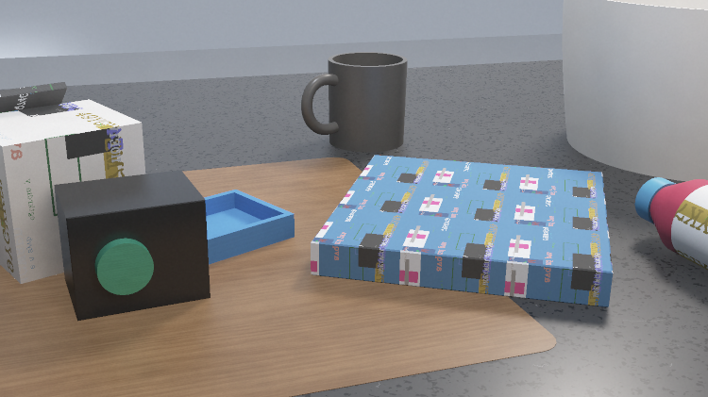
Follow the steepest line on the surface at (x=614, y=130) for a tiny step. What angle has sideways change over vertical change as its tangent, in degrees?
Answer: 9
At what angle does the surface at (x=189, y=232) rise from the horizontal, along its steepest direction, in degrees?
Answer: 90
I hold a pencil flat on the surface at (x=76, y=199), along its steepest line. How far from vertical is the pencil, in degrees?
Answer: 90
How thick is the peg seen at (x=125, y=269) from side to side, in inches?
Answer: 1.2
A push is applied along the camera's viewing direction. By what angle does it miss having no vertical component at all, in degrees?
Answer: 20
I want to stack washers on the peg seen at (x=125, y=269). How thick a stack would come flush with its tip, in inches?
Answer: 0.3
